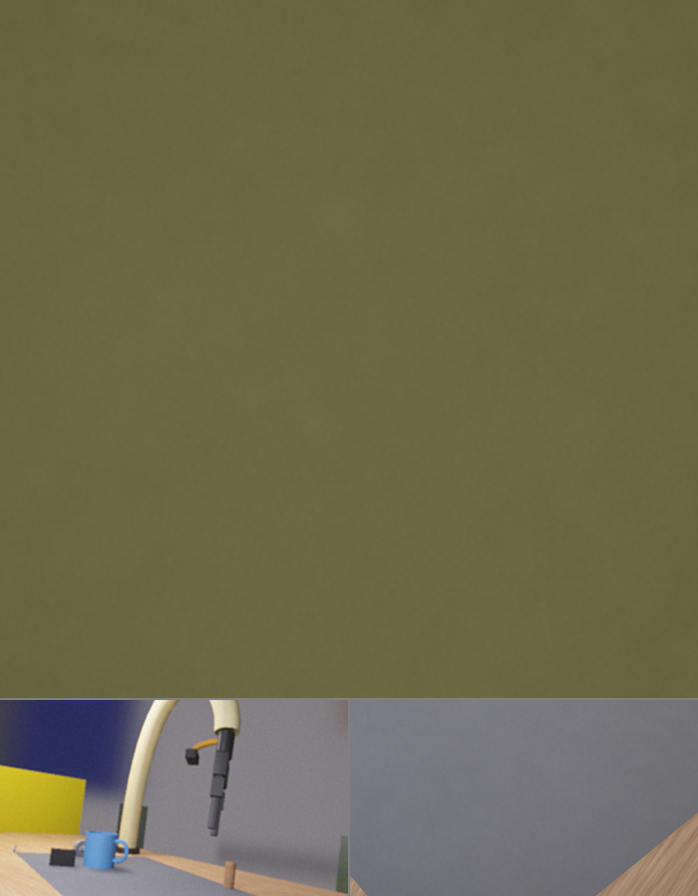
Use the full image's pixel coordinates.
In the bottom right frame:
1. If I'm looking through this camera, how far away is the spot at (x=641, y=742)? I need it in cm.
26.7
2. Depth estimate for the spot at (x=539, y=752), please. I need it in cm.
27.6
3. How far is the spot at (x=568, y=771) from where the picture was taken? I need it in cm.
27.4
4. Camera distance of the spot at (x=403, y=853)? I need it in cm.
29.2
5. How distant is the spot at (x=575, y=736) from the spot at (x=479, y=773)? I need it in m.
0.089
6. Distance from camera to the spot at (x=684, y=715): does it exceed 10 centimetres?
yep
